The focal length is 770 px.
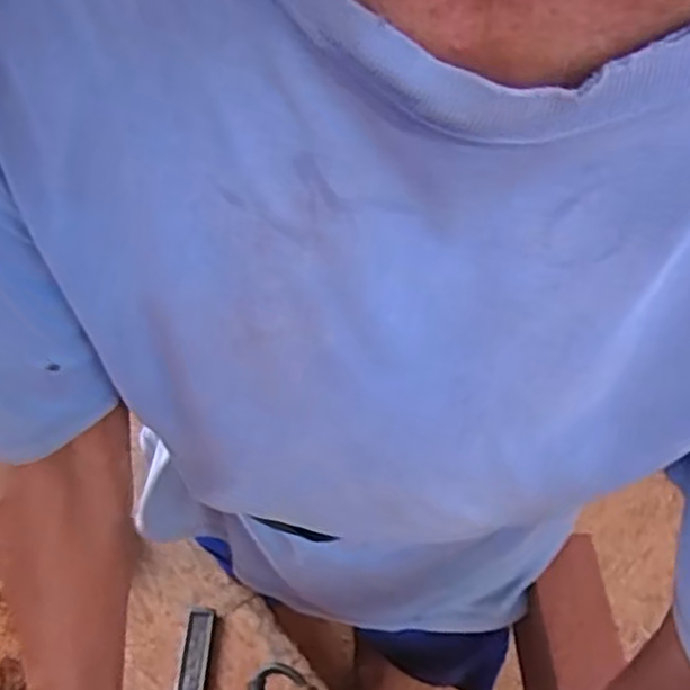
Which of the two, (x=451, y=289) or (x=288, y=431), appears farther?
(x=288, y=431)

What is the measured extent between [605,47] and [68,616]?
1.226 ft

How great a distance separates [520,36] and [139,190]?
4.91 inches

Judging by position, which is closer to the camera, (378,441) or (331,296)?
(331,296)

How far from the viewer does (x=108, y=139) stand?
238mm

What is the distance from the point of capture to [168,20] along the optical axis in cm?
21.3

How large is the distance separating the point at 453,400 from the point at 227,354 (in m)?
0.09

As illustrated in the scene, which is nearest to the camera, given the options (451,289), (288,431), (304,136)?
(304,136)

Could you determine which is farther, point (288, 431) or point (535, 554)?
point (535, 554)

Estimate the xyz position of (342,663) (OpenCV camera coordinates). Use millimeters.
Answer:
(-4, 517, 1236)

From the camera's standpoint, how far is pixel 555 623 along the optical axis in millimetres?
597

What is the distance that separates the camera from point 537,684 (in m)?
0.66

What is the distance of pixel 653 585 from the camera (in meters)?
1.37

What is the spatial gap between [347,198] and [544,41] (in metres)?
0.07

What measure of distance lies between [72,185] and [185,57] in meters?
0.06

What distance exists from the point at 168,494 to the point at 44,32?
1.384 ft

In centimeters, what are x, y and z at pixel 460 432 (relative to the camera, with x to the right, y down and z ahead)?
(5.0, 3.8, 33.9)

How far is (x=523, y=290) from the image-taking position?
0.867ft

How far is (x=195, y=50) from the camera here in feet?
0.71

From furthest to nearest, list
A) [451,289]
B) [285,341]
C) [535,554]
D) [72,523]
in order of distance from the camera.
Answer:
[535,554]
[72,523]
[285,341]
[451,289]

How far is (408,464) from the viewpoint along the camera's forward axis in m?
0.37

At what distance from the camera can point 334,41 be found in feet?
0.67

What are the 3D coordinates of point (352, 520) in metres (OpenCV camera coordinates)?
(0.004, 0.100, 0.438)
